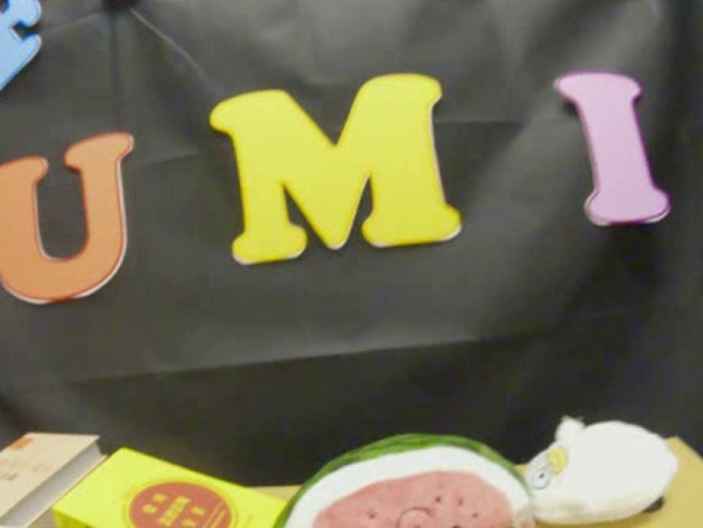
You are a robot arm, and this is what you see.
> Determine whether the book at (13, 481) is located at a distance greater than 24 cm from the camera. True or false?
true
> If you measured straight from the yellow carton at (171, 519) to the white plush at (602, 470) with a ruler, what would you get (centimetres)?
roughly 48.3 cm
> What distance is the white plush at (602, 470) from the camera at (centimetres)?
roughly 44.9 cm
> How far is the watermelon plush at (402, 504) from where the picture was taken (centimetres)?
roughly 44.6 cm
> How far away from the viewer does the yellow carton at (171, 519) sit (centimetres)?
roughly 44.2 cm
> Guess how far pixel (385, 143) is from the lens. (Unit: centimetres)
roughly 70.2 cm
> Pick the farther one: pixel (133, 477) or pixel (228, 133).
pixel (228, 133)
> How far from the camera would you say pixel (411, 130) is (centimetres)?
roughly 70.0 cm
